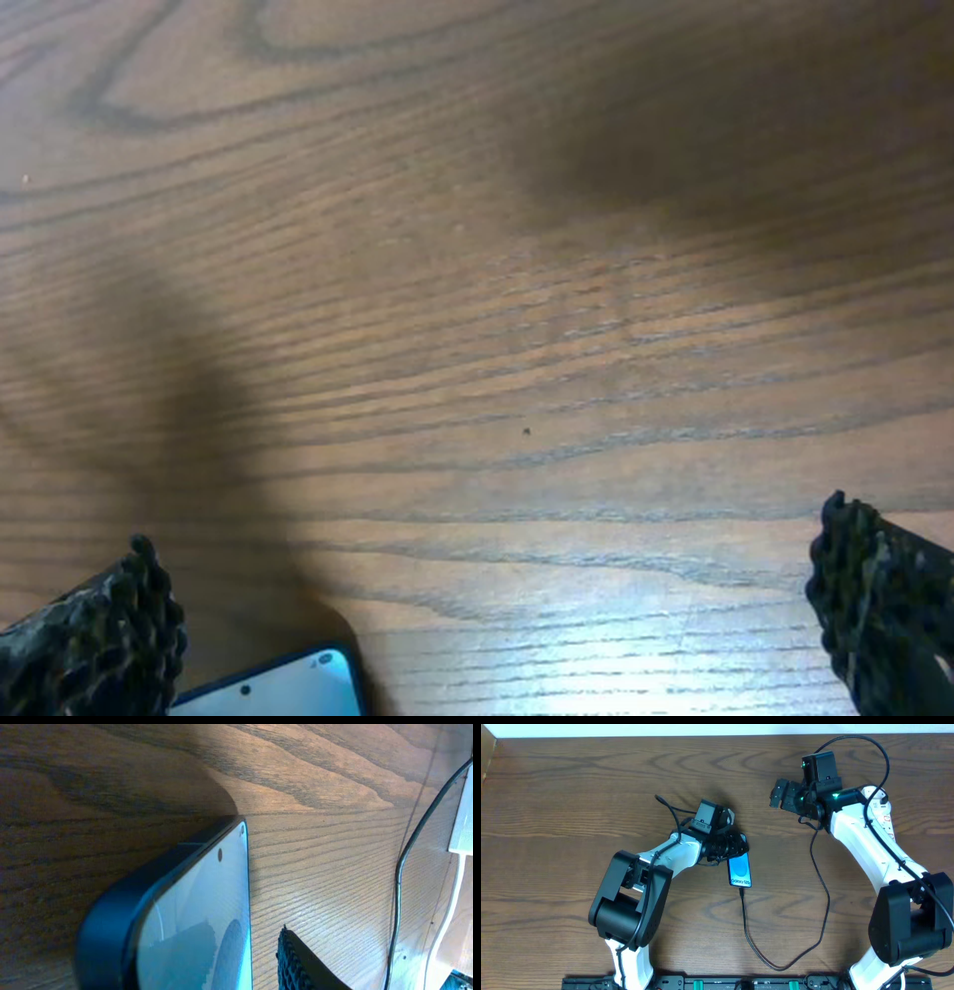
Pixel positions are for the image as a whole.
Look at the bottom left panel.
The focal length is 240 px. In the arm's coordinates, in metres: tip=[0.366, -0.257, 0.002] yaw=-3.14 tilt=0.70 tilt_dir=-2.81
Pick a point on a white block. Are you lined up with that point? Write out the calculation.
White block: at (462, 827)
Spot straight below the gripper: (234, 941)
Gap right in the picture ≈ 0.361 m
Gap up in the picture ≈ 0.021 m
Picture right, in the arm's axes = (cos(yaw), sin(yaw)) = (cos(-3.14), sin(-3.14)) = (-1.000, -0.002)
Picture up, in the arm's axes = (-sin(yaw), cos(yaw)) = (0.002, -1.000)
Move = gap right · picture right + gap up · picture up = 0.361 · (-1.000, -0.002) + 0.021 · (0.002, -1.000) = (-0.361, -0.022) m
New position = tip + move = (0.366, -0.257) + (-0.361, -0.022) = (0.005, -0.279) m
Distance to move = √((-0.361)² + (-0.022)²) = 0.362 m
Lined up (within 0.02 m)? 0.362 ≥ 0.02, so no
